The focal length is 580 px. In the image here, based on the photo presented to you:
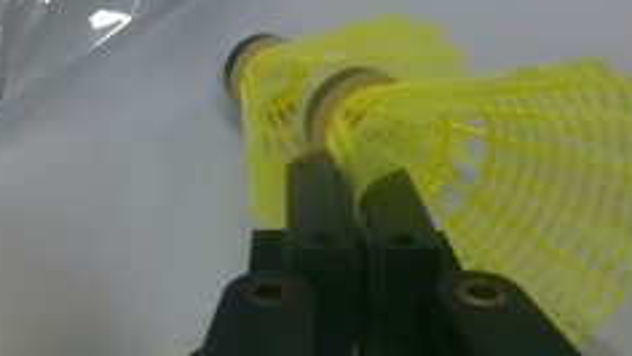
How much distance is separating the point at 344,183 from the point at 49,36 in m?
0.195

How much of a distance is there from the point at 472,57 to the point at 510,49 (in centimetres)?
1.2

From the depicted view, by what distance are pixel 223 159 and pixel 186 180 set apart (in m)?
0.014

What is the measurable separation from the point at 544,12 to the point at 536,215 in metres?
0.095

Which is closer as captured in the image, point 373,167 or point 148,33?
point 373,167

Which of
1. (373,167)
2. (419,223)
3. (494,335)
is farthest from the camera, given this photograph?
(373,167)

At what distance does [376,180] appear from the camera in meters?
0.103

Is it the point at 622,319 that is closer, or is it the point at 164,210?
the point at 622,319

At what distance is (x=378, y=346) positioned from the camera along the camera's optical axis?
82mm

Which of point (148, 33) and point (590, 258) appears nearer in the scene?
point (590, 258)

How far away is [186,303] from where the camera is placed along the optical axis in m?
0.162

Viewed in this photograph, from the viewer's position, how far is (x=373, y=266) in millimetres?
83

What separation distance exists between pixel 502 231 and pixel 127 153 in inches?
4.91

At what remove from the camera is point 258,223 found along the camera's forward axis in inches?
6.79

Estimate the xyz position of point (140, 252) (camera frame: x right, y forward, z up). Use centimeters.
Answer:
(-5.3, 17.4, -2.3)

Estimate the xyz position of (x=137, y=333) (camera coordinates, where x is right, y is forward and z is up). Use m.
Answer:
(-0.049, 0.159, -0.043)

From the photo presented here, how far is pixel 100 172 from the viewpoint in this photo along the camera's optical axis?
195mm

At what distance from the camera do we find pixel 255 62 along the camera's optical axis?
0.561 ft

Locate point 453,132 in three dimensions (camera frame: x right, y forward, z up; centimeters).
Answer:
(3.5, 14.8, 1.2)

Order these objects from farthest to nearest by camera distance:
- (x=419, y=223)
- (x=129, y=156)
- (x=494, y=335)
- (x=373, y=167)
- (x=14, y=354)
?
(x=129, y=156), (x=14, y=354), (x=373, y=167), (x=419, y=223), (x=494, y=335)

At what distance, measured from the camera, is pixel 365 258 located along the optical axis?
86mm

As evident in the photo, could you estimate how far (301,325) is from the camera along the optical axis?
67 mm

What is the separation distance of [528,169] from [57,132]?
0.162 m
